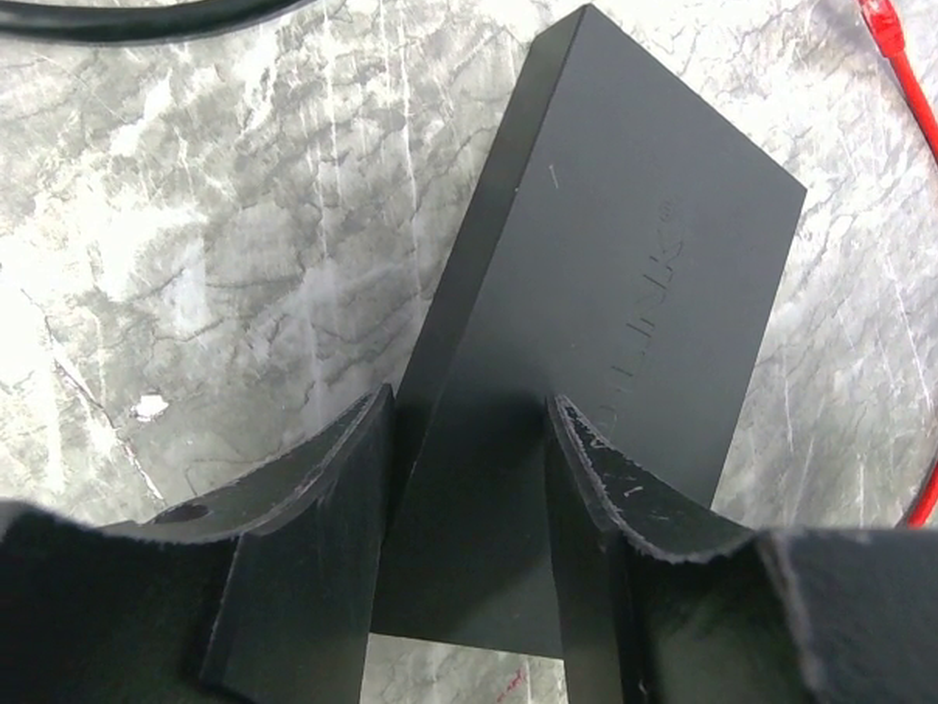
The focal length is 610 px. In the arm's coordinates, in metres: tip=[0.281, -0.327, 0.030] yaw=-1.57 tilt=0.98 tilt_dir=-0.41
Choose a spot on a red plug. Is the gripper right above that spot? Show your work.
Red plug: pixel (881, 19)
Going straight down, the gripper lands at: (470, 407)
Error right in the picture ~ 0.172 m
Error up in the picture ~ 0.138 m
Picture right, in the arm's axes = (cos(yaw), sin(yaw)) = (cos(-1.57), sin(-1.57)) = (0.001, -1.000)
Picture up, in the arm's axes = (-sin(yaw), cos(yaw)) = (1.000, 0.001)
Move = error right * picture right + error up * picture up = 0.172 * (0.001, -1.000) + 0.138 * (1.000, 0.001) = (0.138, -0.172) m
New position = tip + move = (0.281, -0.327) + (0.138, -0.172) = (0.419, -0.499) m
Length of the move = sqrt(0.138**2 + (-0.172)**2) = 0.221 m
Lined up (within 0.02 m)? 0.221 >= 0.02, so no
